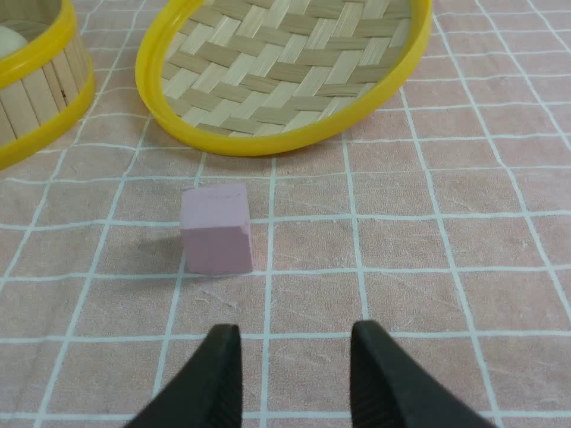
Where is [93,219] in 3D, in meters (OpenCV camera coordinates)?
(-0.118, 0.003, 0.329)

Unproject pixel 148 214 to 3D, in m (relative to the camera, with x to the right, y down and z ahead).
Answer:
(-0.084, 0.000, 0.330)

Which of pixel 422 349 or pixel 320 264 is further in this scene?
pixel 320 264

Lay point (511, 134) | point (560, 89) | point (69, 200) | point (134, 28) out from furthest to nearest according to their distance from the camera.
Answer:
point (134, 28), point (560, 89), point (511, 134), point (69, 200)

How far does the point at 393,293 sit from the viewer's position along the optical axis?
0.908 ft

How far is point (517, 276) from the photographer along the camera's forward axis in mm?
283

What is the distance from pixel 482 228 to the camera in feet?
1.016

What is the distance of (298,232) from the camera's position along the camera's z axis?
31.3 centimetres

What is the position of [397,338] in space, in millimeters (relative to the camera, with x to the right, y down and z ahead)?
(53, 59, 257)

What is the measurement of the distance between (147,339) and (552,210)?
239 mm

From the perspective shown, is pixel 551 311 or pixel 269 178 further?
pixel 269 178

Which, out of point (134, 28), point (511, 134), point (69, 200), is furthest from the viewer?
point (134, 28)

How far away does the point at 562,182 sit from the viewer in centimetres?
33.8

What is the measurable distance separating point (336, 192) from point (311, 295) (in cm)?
8.3

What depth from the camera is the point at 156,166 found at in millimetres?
367

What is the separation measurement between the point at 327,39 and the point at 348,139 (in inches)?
3.56

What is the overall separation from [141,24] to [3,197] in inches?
10.60

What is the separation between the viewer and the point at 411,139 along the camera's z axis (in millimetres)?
379

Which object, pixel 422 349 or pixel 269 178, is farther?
pixel 269 178

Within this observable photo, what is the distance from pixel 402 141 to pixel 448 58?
13.7cm

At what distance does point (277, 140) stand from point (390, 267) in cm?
11.6

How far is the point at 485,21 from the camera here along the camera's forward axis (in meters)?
0.520

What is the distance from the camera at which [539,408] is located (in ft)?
0.751
